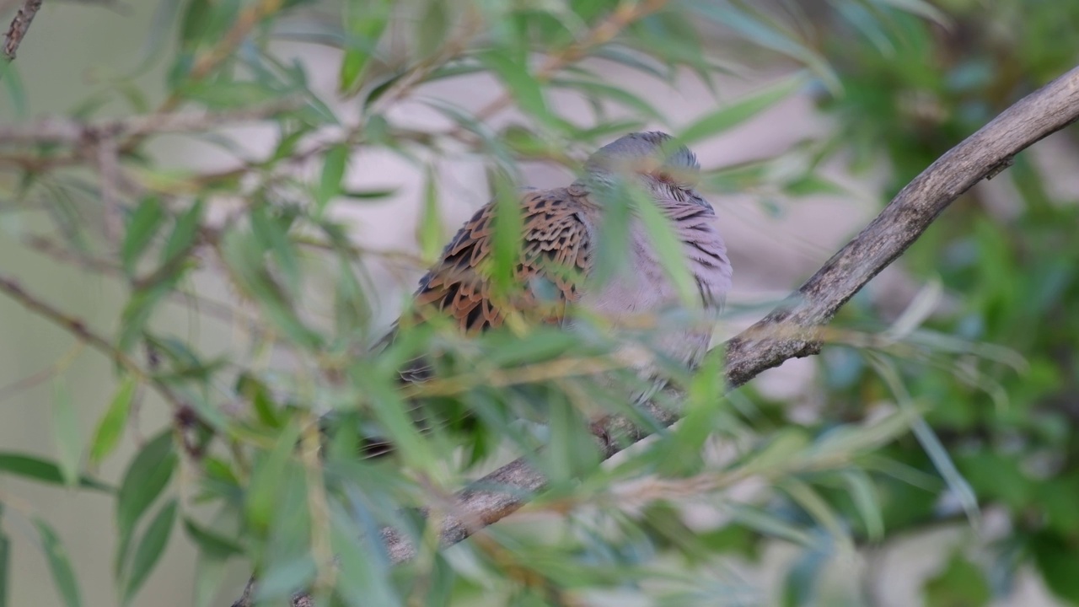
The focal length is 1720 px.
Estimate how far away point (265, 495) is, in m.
0.528
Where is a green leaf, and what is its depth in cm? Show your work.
Position in the image: (142, 488)
Endpoints: (116, 577), (166, 429)
Size in pixels = √((166 − 116)² + (577 − 429)²) = 156 px
True size ≈ 5.7 cm
Depth = focal length × true size ÷ size in pixels = 1720 × 5.7 ÷ 156 = 62.8 cm
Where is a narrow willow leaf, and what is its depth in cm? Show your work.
Position in the image: (928, 438)
Endpoints: (874, 352), (979, 523)
Size in pixels = √((979 − 874)² + (523 − 352)²) = 201 px
True size ≈ 7.4 cm
Depth = focal length × true size ÷ size in pixels = 1720 × 7.4 ÷ 201 = 63.3 cm
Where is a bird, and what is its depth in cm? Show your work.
Position in the image: (575, 257)
Endpoints: (381, 341), (715, 218)
Size in pixels = √((715 − 381)² + (341 − 218)²) = 356 px
True size ≈ 14.0 cm
Depth = focal length × true size ÷ size in pixels = 1720 × 14.0 ÷ 356 = 67.6 cm
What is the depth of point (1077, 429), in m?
0.878
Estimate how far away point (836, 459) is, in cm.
64.6
